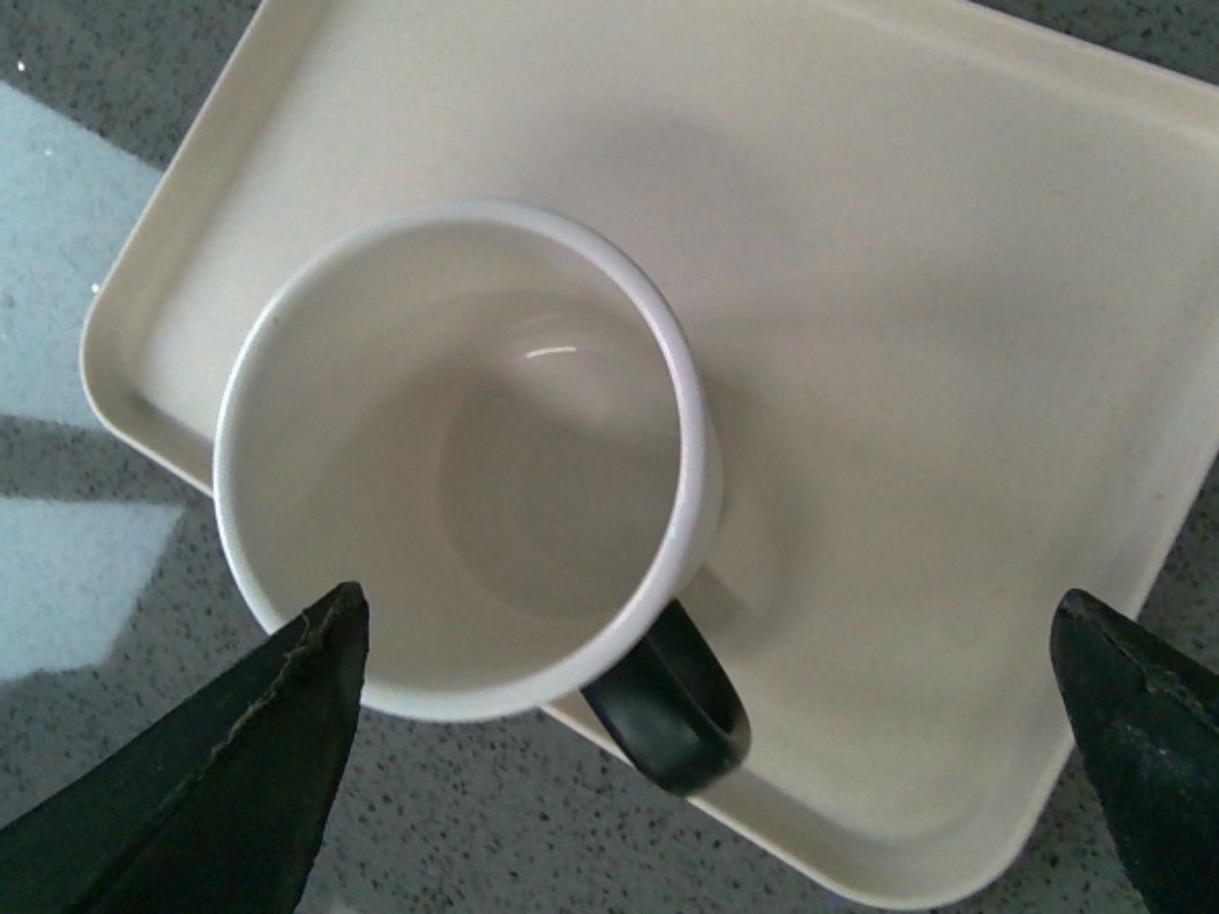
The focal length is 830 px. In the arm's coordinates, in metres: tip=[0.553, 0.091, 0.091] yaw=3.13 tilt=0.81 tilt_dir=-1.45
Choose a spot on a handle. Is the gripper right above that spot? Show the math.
Handle: pixel (668, 705)
Spot straight below the gripper: (734, 637)
Gap right in the image ≈ -0.011 m
Gap up in the image ≈ -0.014 m
Image right, in the arm's axes = (cos(yaw), sin(yaw)) = (cos(3.13), sin(3.13)) = (-1.000, 0.012)
Image up, in the arm's axes = (-sin(yaw), cos(yaw)) = (-0.012, -1.000)
Move = gap right × image right + gap up × image up = -0.011 × (-1.000, 0.012) + (-0.014) × (-0.012, -1.000) = (0.011, 0.014) m
Target = tip + move = (0.553, 0.091) + (0.011, 0.014) = (0.564, 0.105) m
Distance to move = √(0.011² + 0.014²) = 0.018 m
Lined up (within 0.02 m)? 0.018 < 0.02, so yes
